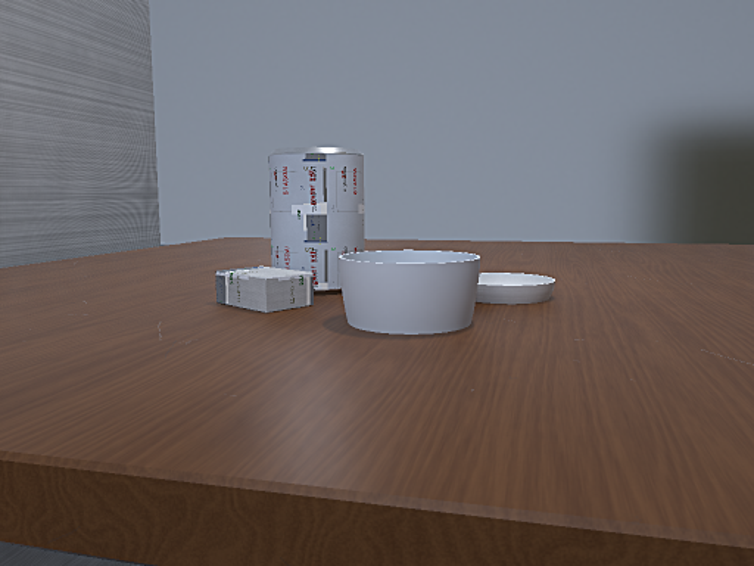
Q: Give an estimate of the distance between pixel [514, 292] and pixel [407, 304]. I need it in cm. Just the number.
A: 12.4
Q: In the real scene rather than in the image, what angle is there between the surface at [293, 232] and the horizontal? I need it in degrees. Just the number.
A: 90
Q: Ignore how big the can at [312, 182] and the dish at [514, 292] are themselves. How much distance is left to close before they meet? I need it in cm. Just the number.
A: 7.3
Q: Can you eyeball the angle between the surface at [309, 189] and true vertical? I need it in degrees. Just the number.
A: 0
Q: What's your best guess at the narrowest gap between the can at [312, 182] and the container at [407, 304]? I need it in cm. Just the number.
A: 7.1
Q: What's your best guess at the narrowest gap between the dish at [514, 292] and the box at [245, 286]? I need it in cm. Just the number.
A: 10.5
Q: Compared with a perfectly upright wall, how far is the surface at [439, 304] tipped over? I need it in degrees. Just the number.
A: 8
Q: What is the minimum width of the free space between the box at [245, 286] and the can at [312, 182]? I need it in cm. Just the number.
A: 1.8
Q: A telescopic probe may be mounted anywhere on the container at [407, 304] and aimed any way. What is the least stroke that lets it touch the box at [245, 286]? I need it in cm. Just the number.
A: 4.3
